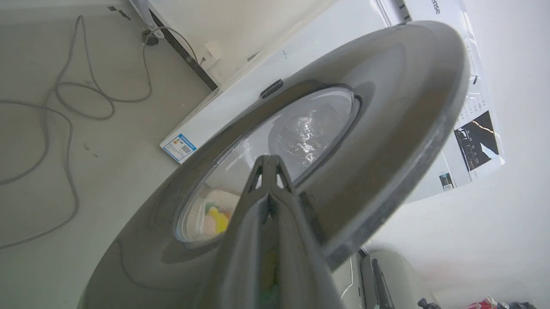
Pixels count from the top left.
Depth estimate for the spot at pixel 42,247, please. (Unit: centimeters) Roughly 41.1cm from the viewpoint.
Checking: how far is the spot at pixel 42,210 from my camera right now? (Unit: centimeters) I'd say 43.4cm.
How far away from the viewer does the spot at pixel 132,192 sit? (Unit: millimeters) Its depth is about 597mm.
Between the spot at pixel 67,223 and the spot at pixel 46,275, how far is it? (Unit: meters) The distance is about 0.108m.
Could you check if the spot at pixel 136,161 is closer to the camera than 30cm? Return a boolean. False
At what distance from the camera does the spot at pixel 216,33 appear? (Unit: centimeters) Roughly 93.3cm from the viewpoint.
